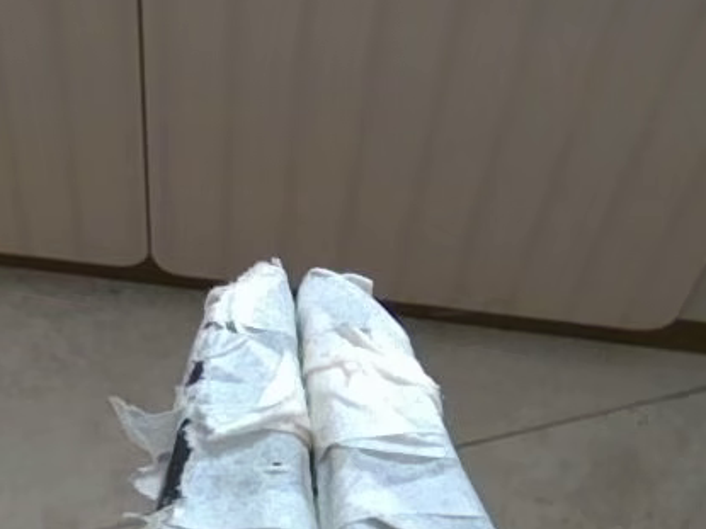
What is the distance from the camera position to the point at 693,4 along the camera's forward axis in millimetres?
718

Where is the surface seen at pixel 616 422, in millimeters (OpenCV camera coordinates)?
(214, 134, 950)

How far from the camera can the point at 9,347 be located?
92.8 cm

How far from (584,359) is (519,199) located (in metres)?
0.208

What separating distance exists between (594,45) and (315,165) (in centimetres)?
21.1

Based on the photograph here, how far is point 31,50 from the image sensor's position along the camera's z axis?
0.768 meters

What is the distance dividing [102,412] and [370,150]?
0.301 metres

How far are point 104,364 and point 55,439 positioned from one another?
0.279 ft

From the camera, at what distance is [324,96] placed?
0.786m

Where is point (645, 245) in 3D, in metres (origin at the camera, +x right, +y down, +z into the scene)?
(0.215, -0.011, 0.878)

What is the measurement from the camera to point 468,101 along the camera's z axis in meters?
0.783

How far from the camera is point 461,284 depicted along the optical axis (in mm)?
928

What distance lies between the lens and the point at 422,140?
0.811 meters

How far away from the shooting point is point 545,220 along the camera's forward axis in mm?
863

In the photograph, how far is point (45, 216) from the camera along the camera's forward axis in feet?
2.952

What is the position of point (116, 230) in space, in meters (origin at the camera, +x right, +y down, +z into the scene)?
(-0.195, -0.027, 0.905)
